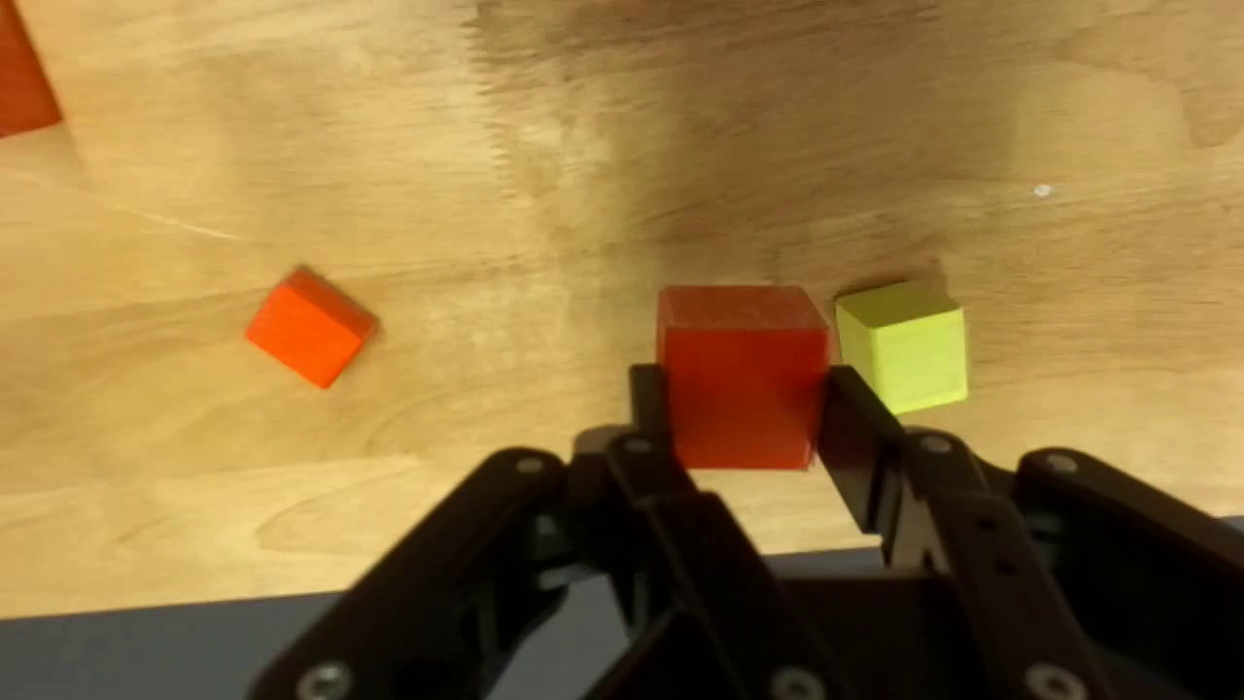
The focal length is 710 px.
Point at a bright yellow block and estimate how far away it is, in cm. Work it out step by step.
Position in the image: (900, 319)
Opposite edges: (891, 284), (919, 409)
Size in pixels = sqrt((919 - 891)^2 + (409 - 284)^2) = 128 px
Actual size ≈ 4.2 cm
Distance from the camera = focal length * actual size / size in pixels = 710 * 4.2 / 128 = 23.3 cm
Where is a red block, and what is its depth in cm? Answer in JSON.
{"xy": [741, 333], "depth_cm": 15.5}
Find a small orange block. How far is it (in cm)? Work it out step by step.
Position in the image: (313, 327)
Opposite edges: (284, 364), (336, 291)
Size in pixels = sqrt((336 - 284)^2 + (364 - 291)^2) = 90 px
Actual size ≈ 3.1 cm
Distance from the camera = focal length * actual size / size in pixels = 710 * 3.1 / 90 = 24.5 cm
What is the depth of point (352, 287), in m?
0.250
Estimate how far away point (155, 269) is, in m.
0.250
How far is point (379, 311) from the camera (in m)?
0.255
